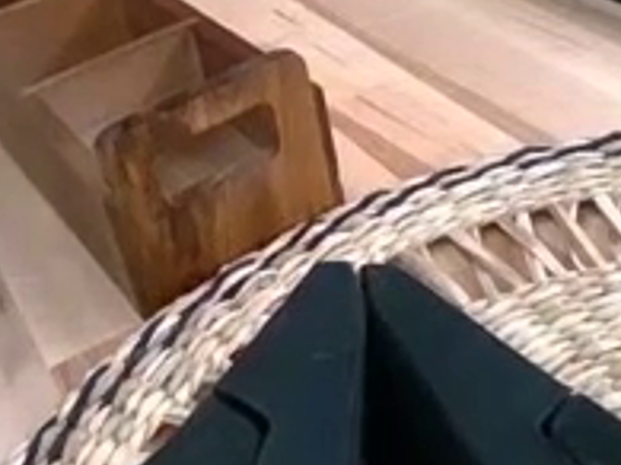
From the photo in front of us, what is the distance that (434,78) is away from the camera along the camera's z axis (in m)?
0.413

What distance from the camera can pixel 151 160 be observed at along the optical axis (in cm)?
31.5

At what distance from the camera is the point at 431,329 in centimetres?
8.8

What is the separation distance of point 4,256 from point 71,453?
107 millimetres

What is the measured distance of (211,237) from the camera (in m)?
0.339

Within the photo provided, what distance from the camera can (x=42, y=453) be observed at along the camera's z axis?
285 mm

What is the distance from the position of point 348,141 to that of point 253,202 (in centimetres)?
6.3

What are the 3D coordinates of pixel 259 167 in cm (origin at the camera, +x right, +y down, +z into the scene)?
(-1.7, -2.2, 33.5)

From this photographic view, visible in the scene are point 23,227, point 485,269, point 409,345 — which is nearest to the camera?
point 409,345

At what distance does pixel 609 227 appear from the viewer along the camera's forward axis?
0.316 meters

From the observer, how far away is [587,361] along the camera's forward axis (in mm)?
277

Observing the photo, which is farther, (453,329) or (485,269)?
(485,269)

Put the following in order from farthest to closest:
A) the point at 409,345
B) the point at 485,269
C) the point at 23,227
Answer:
the point at 23,227
the point at 485,269
the point at 409,345

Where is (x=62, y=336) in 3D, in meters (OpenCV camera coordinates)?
(-0.078, 0.032, 0.328)

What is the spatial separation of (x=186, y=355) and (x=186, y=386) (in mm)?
13

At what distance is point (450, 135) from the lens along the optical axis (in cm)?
38.1

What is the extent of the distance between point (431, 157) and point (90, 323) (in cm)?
13.2

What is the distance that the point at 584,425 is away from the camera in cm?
7.1

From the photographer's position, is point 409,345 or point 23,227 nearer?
point 409,345

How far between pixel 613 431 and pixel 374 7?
41.6cm

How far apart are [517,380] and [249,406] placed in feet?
0.066

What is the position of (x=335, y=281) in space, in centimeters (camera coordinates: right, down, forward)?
(0.2, 0.5, 10.0)
